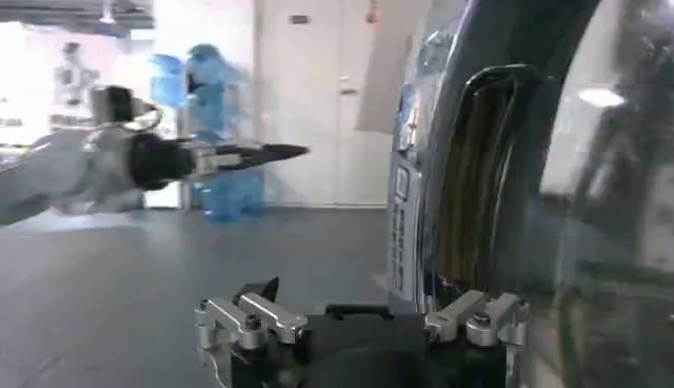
Question: depth of pixel column 318, row 166
Answer: ~3.52 m

Question: Depth to pixel column 220, row 211, please.
Answer: ~2.86 m

Question: How far does pixel column 318, row 166 sit from pixel column 80, row 298?
Answer: ~2.39 m

Question: Tell me: pixel column 329, row 262 or pixel column 143, row 216, which is nearer the camera?
Answer: pixel column 329, row 262

Question: Check whether pixel column 80, row 298 lies at a greater depth than pixel column 375, row 211.
Answer: no

Question: What's the depth of pixel column 144, row 216 in this frame?
Answer: ~2.99 m

Question: Work out how far pixel column 144, row 216 is from pixel column 220, row 211.
Answer: ~0.72 m

